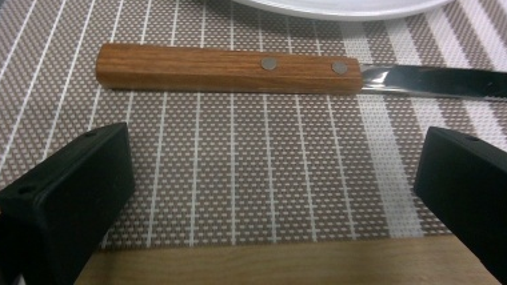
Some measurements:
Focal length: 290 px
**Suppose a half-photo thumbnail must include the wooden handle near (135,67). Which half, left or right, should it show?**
left

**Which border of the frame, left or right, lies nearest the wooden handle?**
left

